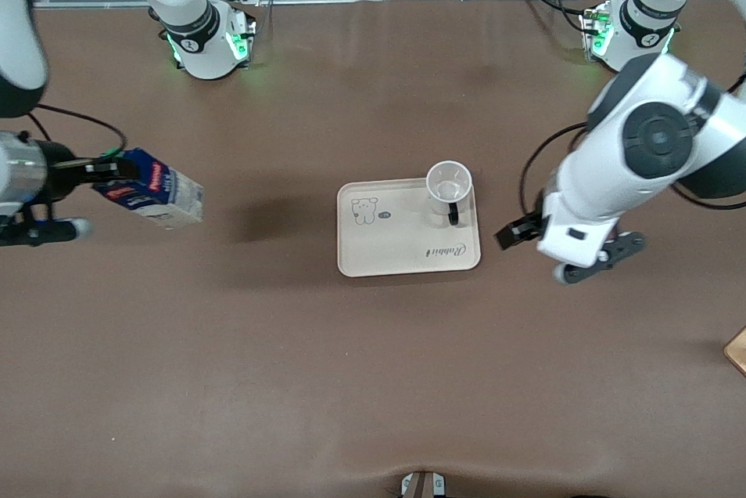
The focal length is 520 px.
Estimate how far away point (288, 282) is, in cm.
110.9
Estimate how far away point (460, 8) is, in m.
1.333
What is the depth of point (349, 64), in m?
1.286
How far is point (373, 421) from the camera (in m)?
0.995
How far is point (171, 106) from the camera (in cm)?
126.1
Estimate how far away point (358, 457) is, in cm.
96.8
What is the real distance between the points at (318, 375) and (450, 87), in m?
0.731
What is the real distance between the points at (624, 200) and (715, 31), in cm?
109.6
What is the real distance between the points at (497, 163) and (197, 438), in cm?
84.6
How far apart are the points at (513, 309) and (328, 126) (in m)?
0.606
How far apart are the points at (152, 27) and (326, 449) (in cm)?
113.9
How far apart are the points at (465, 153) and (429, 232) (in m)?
0.215
